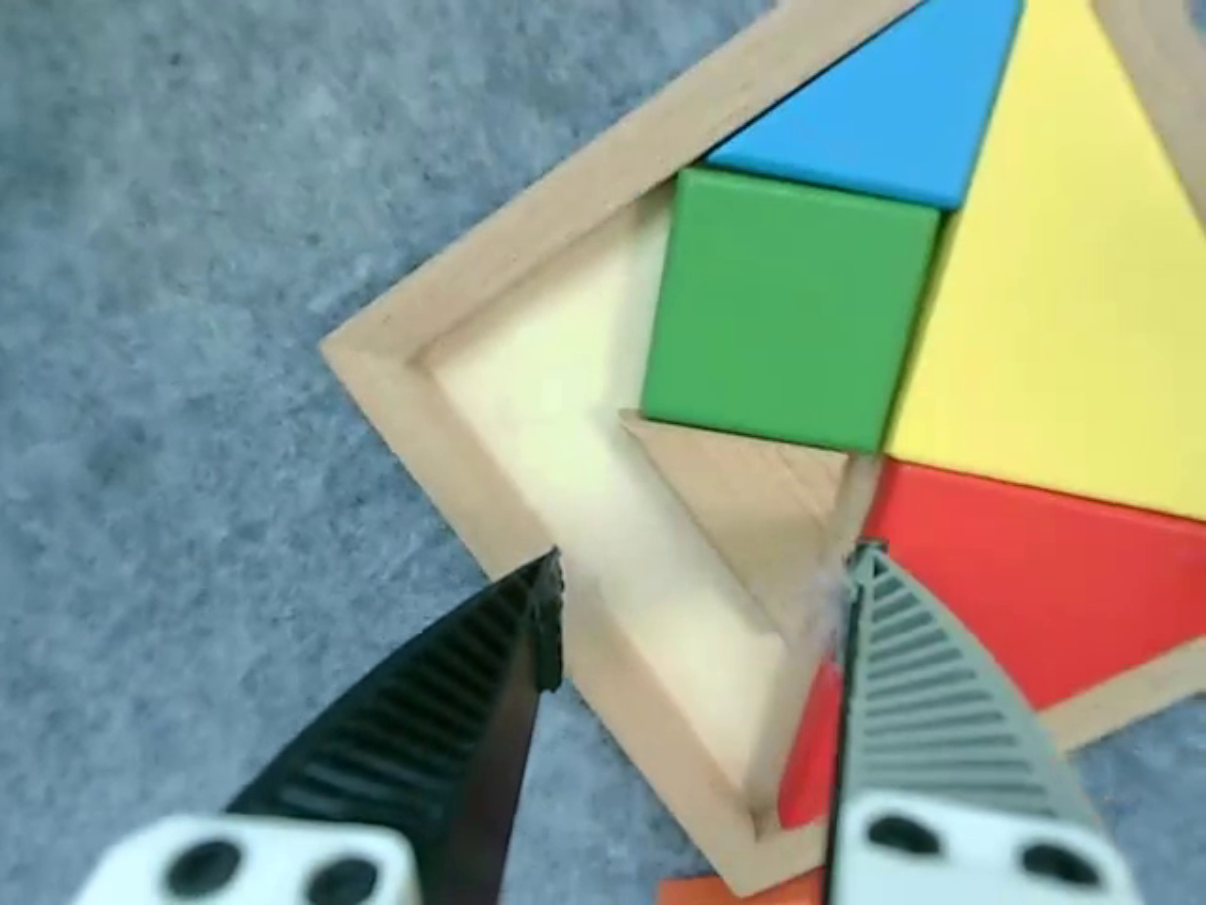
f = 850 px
Please work out how wide the green square @ [794, 283] is. Round it.
About 4 cm across.
Camera distance of the blue triangle @ [890, 123]? Round it.
Approximately 11 cm.
